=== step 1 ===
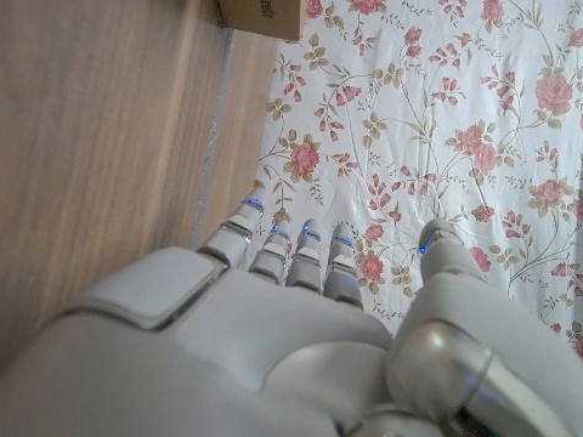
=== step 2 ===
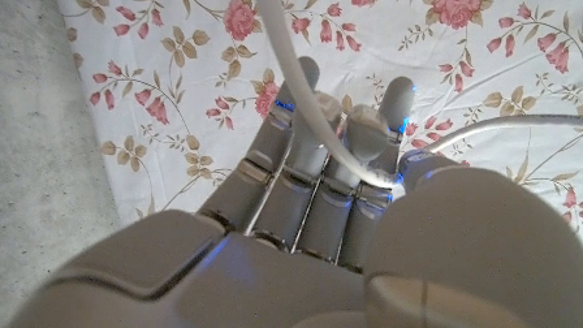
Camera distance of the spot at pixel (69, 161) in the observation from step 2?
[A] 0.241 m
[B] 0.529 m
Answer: B
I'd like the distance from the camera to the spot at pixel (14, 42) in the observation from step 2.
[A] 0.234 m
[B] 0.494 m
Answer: B
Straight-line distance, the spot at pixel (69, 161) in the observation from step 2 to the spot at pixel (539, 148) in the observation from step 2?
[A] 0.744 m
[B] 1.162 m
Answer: A
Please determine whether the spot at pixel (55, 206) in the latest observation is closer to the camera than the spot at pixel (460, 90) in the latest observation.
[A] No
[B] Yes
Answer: A
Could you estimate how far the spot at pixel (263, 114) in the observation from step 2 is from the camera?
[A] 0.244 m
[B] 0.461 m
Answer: B
